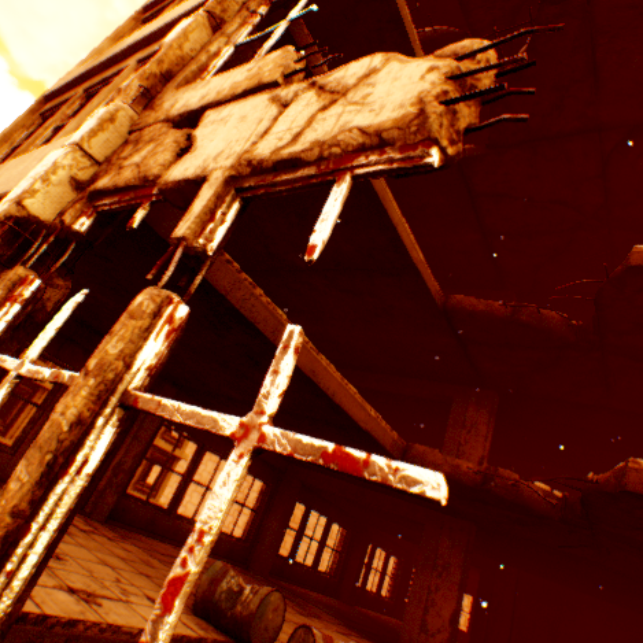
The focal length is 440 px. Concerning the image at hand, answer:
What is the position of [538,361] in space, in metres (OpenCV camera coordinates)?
(4.36, 0.75, 9.10)

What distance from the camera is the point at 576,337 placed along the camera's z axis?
8.07 m

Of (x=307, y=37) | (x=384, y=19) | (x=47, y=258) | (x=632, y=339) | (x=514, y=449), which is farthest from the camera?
(x=514, y=449)

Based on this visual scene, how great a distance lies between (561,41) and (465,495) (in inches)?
295

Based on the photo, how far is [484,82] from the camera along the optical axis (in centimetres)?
155

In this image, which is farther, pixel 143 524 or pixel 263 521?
pixel 263 521

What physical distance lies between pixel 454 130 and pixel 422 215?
32.6 feet

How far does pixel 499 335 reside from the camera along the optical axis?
8739 millimetres

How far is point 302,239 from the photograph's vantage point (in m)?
8.34

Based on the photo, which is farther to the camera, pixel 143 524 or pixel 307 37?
pixel 143 524

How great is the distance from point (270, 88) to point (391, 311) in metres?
7.52

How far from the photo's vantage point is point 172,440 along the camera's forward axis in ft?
94.7

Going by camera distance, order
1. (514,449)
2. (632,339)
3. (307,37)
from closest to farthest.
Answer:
(307,37) < (632,339) < (514,449)

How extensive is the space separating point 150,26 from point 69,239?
177 inches

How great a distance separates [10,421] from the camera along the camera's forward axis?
21306mm

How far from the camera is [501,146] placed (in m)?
8.46

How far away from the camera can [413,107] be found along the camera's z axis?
1456 millimetres

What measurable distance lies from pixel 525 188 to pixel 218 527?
9796mm

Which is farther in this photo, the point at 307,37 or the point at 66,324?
the point at 66,324

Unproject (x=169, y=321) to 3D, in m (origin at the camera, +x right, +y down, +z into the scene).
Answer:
(-0.54, -0.01, 1.55)

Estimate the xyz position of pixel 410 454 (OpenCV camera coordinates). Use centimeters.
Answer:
(144, 211, 745)

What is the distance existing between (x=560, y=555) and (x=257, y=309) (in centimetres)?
846

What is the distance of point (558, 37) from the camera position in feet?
21.2
